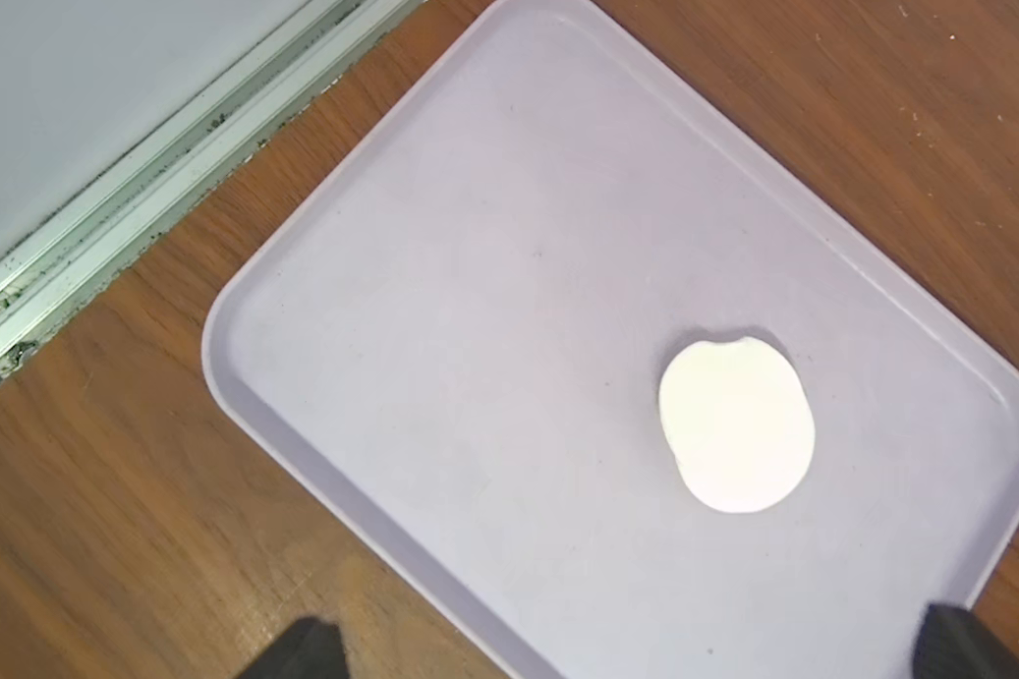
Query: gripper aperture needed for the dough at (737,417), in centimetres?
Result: 6
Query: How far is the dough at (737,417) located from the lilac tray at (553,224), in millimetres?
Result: 113
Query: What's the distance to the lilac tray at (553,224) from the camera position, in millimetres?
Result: 300
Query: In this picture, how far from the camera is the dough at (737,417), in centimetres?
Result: 29
